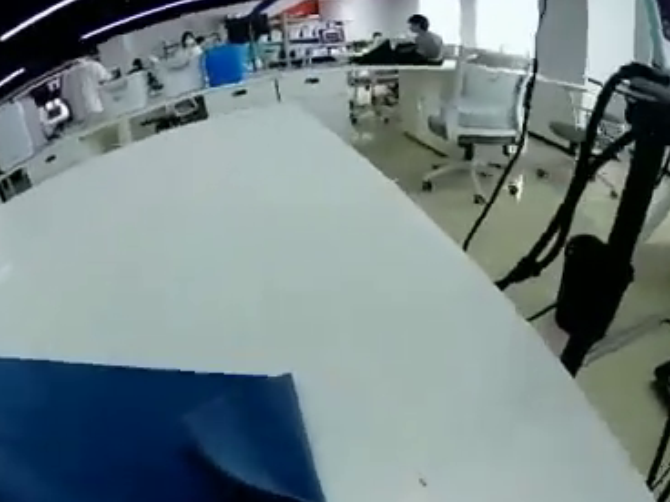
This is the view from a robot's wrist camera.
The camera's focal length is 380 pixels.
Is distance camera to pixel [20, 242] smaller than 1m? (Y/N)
Y
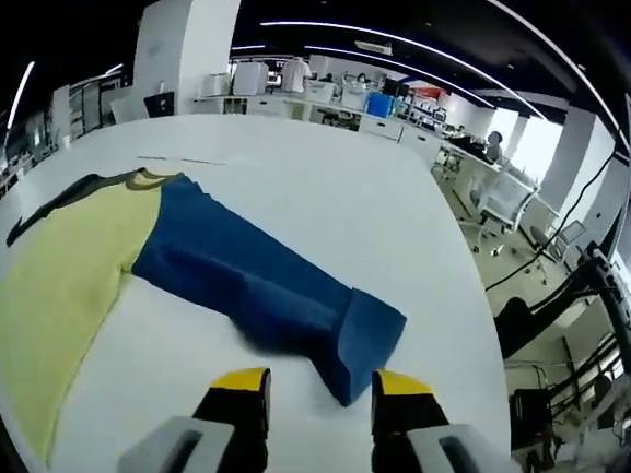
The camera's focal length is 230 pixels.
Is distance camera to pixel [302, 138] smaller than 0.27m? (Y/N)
N
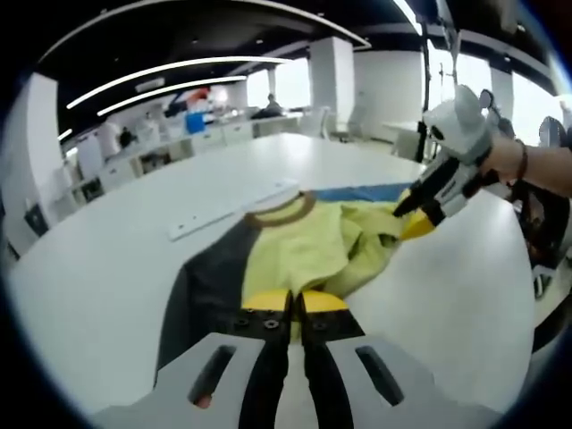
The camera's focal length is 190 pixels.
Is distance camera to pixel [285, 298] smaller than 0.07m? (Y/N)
N
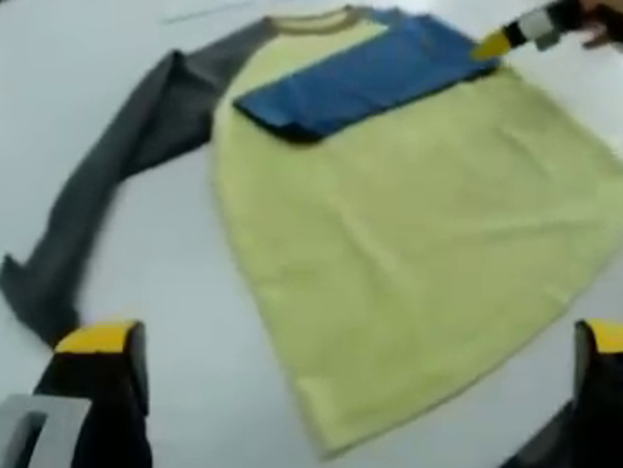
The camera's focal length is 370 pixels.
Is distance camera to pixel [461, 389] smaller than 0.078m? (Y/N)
N
